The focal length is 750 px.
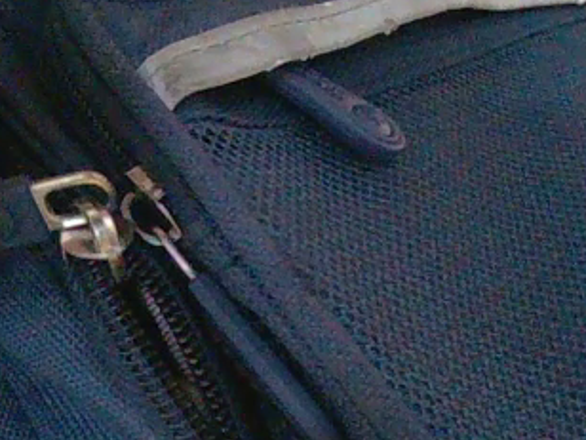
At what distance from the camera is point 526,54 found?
0.18m

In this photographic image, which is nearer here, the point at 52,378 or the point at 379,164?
the point at 52,378

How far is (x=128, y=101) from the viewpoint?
0.11 meters

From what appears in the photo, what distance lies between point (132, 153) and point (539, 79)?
4.39 inches

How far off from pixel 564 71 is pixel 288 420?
12.9 centimetres

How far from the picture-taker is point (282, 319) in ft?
0.33

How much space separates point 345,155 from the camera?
13.1 centimetres

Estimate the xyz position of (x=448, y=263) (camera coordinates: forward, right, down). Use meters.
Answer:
(0.126, 0.026, 0.008)

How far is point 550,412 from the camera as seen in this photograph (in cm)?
11.6

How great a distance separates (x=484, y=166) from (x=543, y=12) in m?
0.08

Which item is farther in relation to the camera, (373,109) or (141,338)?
(373,109)

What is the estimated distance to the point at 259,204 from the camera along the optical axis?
0.373 feet

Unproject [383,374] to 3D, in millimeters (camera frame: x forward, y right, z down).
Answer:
(104, 13, 22)

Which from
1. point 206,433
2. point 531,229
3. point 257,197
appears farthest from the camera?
point 531,229

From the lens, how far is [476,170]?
0.15 meters

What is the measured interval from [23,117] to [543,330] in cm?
9.1

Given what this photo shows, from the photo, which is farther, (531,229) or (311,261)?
(531,229)

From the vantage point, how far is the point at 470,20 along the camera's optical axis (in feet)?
0.59

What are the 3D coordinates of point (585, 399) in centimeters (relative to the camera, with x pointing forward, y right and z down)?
(12.2, 4.8, 2.9)

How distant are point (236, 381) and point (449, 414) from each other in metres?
0.03

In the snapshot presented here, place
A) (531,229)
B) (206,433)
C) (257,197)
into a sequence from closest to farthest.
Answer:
(206,433)
(257,197)
(531,229)

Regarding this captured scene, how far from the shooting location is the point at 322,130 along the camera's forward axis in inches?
5.14
